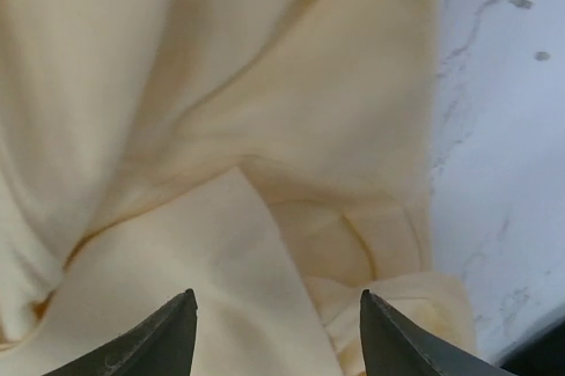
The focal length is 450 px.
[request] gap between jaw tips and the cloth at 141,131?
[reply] 0.074 m.
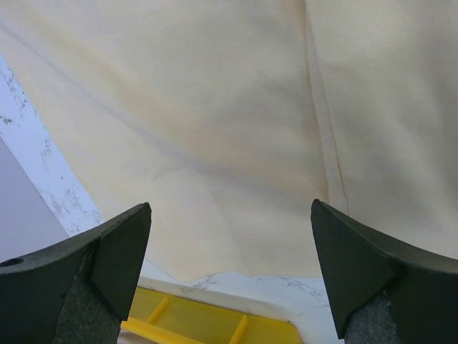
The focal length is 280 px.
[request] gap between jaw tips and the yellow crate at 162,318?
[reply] 0.255 m.
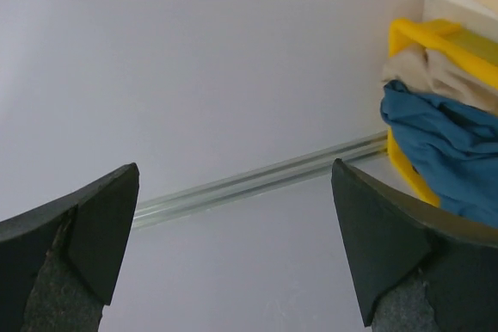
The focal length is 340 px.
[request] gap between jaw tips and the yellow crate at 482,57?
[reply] 0.306 m.
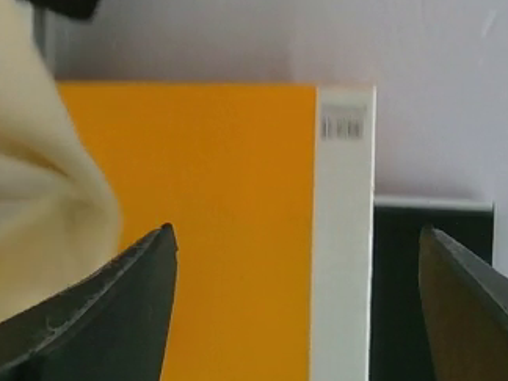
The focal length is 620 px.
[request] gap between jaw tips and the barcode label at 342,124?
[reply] 0.209 m.
